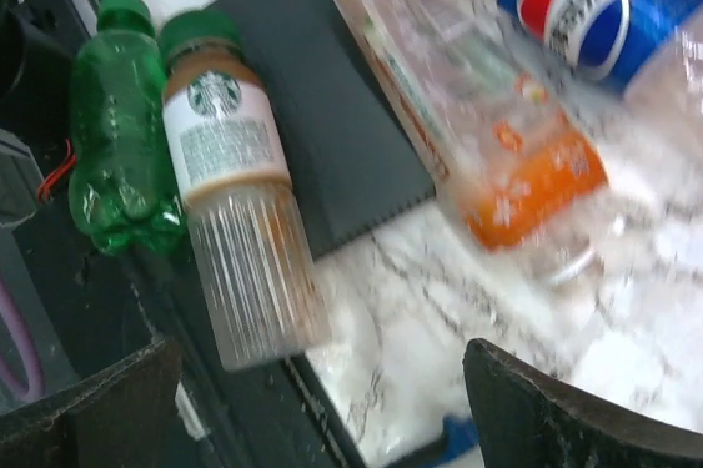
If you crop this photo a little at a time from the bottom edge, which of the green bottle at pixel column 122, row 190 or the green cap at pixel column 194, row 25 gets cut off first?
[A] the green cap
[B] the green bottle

[B]

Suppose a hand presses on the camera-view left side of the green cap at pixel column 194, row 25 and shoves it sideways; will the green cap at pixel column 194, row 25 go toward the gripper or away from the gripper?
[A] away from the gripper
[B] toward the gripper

[B]

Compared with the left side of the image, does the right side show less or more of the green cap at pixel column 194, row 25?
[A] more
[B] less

[B]

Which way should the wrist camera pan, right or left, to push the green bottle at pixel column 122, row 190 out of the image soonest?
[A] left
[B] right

[B]

